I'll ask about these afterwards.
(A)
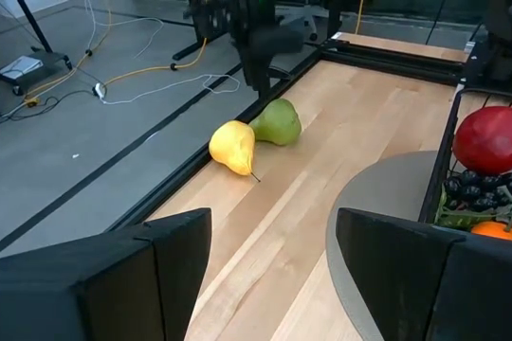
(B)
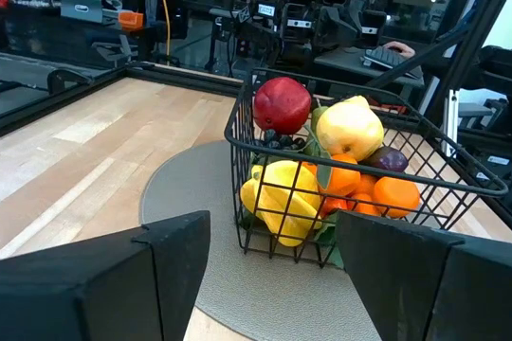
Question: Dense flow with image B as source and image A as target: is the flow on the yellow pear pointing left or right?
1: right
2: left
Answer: 2

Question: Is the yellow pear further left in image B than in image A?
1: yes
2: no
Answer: 2

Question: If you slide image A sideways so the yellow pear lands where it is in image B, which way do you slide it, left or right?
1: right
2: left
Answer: 1

